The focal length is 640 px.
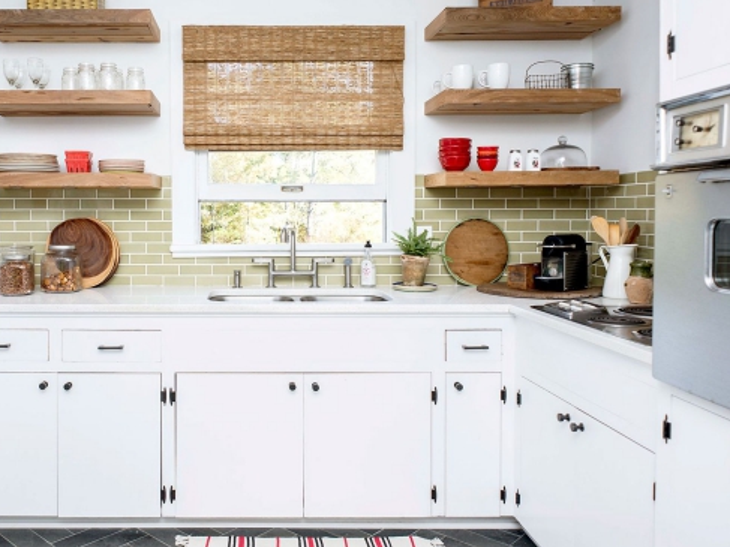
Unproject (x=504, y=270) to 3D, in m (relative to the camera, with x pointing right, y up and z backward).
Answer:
(0.68, 0.02, -3.22)

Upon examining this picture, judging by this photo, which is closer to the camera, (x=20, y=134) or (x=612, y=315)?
(x=612, y=315)

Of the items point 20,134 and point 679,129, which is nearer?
point 679,129

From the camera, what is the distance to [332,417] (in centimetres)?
251

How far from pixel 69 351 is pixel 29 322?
193mm

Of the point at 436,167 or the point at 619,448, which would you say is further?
the point at 436,167

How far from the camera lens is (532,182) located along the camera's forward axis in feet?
9.52

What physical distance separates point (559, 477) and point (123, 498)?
63.9 inches

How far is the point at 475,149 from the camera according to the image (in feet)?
10.3

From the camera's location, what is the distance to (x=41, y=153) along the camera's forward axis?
2.86 meters

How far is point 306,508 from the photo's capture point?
8.30 ft

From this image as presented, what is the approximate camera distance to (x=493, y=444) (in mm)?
2599

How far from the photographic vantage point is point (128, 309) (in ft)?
7.83

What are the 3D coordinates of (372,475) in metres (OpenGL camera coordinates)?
(0.02, -0.79, -2.55)

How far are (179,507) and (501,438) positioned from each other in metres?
1.30

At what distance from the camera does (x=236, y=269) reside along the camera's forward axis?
10.1ft

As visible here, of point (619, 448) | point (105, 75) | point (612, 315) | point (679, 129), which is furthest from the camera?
point (105, 75)

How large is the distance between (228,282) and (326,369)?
86cm

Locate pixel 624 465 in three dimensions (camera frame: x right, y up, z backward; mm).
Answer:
(712, -529, -1863)

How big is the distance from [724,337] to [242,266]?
2.19m

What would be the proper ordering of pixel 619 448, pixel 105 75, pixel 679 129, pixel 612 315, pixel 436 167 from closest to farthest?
pixel 679 129, pixel 619 448, pixel 612 315, pixel 105 75, pixel 436 167

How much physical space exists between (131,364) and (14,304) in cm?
51

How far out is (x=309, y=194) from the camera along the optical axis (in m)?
3.15
